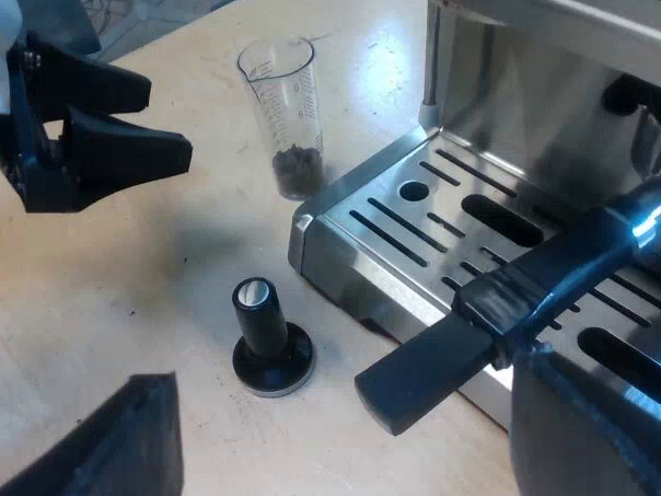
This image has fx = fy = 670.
The tamper located at <268, 338> lies at roughly 38.3 cm from the camera.
The drip tray located at <413, 218> lies at roughly 41.2 cm from the camera.
Pixel <69, 381> lies at roughly 42.8 cm from the camera.
